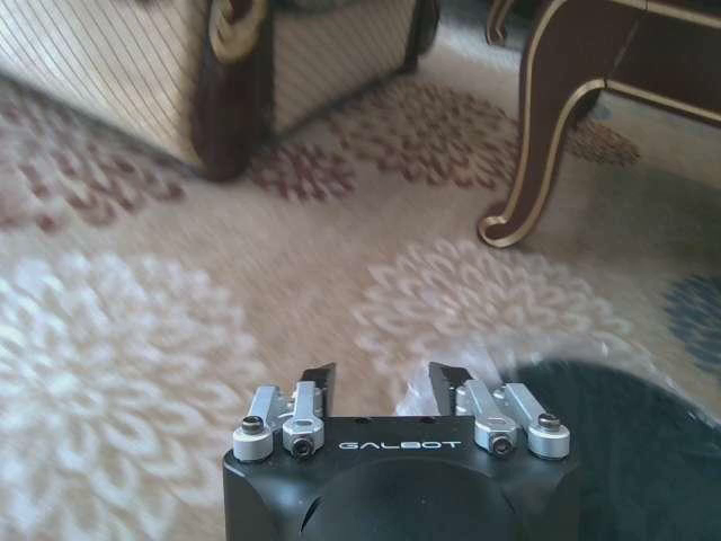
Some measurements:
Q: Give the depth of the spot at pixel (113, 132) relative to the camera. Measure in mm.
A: 853 millimetres
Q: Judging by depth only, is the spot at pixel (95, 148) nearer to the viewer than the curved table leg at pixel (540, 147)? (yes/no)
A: no
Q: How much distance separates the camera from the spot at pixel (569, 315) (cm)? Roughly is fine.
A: 69 centimetres
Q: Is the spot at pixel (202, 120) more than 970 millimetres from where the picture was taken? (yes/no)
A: no
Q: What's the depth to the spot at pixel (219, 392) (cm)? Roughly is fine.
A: 52 centimetres
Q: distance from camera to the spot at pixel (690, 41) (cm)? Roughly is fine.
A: 50 centimetres
